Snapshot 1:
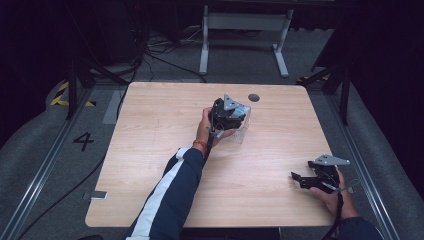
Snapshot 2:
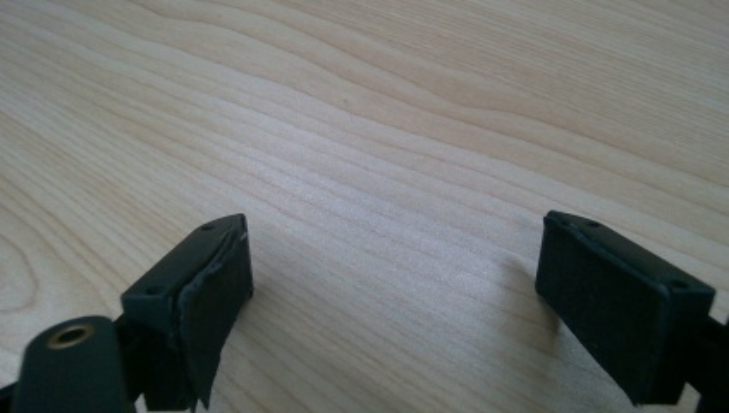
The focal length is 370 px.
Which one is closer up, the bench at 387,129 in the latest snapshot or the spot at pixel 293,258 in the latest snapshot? spot at pixel 293,258 in the latest snapshot
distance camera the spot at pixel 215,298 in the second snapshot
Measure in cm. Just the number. 6.9
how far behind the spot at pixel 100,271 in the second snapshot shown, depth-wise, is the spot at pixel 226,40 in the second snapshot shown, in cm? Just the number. 4.8
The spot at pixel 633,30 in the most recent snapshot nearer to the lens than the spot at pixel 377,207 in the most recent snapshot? no
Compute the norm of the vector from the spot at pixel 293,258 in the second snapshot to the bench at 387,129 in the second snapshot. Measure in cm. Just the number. 5.5
